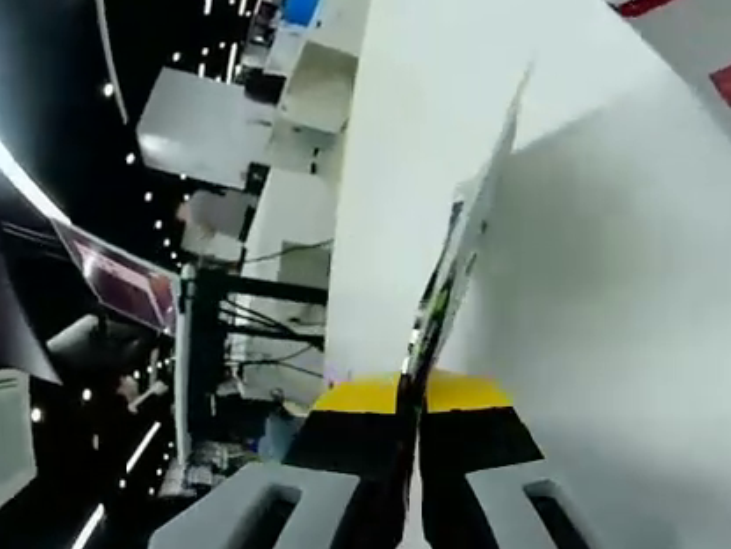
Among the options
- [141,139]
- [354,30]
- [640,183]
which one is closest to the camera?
[640,183]

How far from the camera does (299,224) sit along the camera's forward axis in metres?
1.94

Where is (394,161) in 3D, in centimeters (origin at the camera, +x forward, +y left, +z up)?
(33.0, -2.6, 10.4)

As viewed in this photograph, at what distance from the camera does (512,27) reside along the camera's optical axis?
18.1 centimetres

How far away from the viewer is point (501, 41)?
0.19 m

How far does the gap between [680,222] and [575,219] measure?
50 millimetres

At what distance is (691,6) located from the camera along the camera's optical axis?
1.05 inches

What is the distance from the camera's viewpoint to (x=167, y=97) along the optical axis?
387.8cm

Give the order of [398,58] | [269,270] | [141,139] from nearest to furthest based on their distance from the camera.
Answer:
[398,58] → [269,270] → [141,139]

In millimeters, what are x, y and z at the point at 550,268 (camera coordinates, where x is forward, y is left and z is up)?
(146, -79, 1)

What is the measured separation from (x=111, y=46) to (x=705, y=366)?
14.697ft

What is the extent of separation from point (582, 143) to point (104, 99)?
4496mm

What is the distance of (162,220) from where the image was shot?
17.220ft

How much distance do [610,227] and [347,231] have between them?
342 millimetres

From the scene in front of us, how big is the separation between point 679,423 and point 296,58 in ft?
10.87

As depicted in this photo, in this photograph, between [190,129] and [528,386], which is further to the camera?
[190,129]

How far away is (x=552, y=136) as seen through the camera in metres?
0.15

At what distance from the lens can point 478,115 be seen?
0.21m

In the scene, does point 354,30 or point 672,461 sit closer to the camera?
point 672,461

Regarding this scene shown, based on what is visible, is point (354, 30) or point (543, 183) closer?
point (543, 183)

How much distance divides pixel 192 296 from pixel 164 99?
469.6cm

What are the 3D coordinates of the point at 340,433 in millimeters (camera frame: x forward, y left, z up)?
(84, 7, -39)

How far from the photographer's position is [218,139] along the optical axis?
13.351ft
